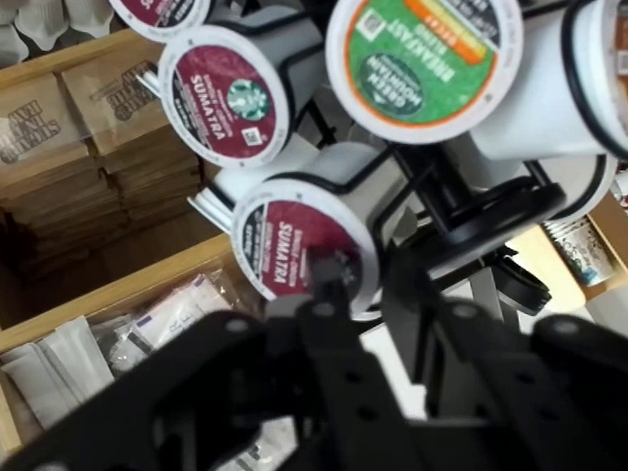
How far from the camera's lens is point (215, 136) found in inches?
8.09

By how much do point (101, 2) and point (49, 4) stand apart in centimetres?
3.5

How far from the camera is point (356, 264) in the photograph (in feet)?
0.578

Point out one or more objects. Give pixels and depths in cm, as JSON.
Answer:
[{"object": "wooden organizer", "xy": [76, 303], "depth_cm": 28.1}, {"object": "maroon Sumatra pod", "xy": [290, 229], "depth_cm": 18.1}, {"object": "stand", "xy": [492, 218], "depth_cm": 20.0}]

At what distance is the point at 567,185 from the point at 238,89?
13.9cm

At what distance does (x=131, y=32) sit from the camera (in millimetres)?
335

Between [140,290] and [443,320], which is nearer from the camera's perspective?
[443,320]

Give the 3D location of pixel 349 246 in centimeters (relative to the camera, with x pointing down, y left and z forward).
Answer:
(0.3, -1.0, 17.5)

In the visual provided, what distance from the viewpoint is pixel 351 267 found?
177mm

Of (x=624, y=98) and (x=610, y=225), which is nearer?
(x=624, y=98)

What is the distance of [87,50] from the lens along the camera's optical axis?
32.5cm

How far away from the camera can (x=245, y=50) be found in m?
0.185

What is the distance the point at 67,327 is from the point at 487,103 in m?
0.219

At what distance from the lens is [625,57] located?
162mm

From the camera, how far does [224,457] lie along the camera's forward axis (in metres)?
0.118

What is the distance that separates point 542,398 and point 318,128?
0.510 ft

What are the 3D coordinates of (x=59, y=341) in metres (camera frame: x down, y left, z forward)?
(0.052, 0.125, 0.283)

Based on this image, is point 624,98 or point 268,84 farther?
point 268,84
